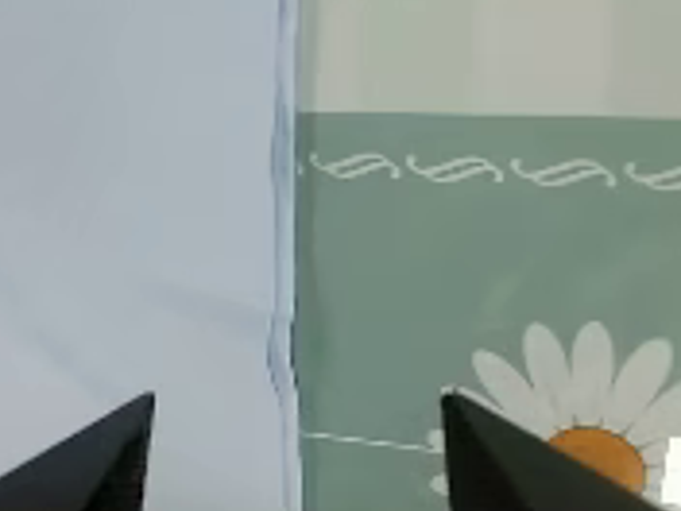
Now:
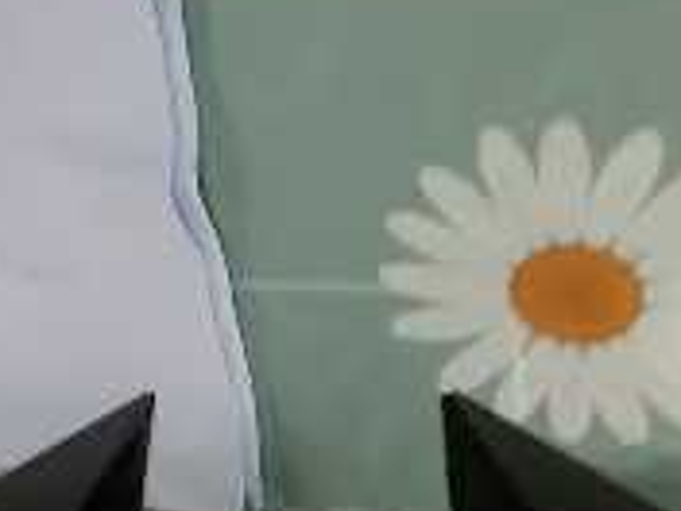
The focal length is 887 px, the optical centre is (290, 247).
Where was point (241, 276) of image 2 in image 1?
[305, 423]
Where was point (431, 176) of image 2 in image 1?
[482, 358]
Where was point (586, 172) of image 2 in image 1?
[609, 368]
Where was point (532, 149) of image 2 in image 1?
[567, 344]
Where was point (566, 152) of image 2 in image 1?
[594, 350]
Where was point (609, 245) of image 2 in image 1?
[622, 432]
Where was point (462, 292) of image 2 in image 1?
hidden
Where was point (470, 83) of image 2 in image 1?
[521, 286]
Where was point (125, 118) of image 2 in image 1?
[229, 279]
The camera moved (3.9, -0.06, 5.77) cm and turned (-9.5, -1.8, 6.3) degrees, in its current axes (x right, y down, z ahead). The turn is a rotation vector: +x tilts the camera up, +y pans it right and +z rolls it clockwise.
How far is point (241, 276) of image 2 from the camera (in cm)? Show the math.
Match in image 1: (305, 423)
Lens distortion: small
Corrected for the turn = (305, 423) rotated by (9.5, 1.8, -6.3) degrees = (343, 270)
Parallax in x = 343 - 241 = 102 px
Pixels from centre = 343 - 290 = 53 px
Depth = (focal length * move right - pixels from centre * move ahead) / parallax = (887 * 3.9 - 53 * 5.77) / 102 = (3459.3 - 305.81) / 102 = 3153.49 / 102 = 30.9 cm
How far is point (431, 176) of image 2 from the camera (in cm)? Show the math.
Match in image 1: (482, 358)
Lens distortion: small
Corrected for the turn = (482, 358) rotated by (9.5, 1.8, -6.3) degrees = (513, 188)
Parallax in x = 513 - 431 = 82 px
Pixels from centre = 513 - 290 = 223 px
Depth = (focal length * move right - pixels from centre * move ahead) / parallax = (887 * 3.9 - 223 * 5.77) / 82 = (3459.3 - 1286.71) / 82 = 2172.59 / 82 = 26.5 cm
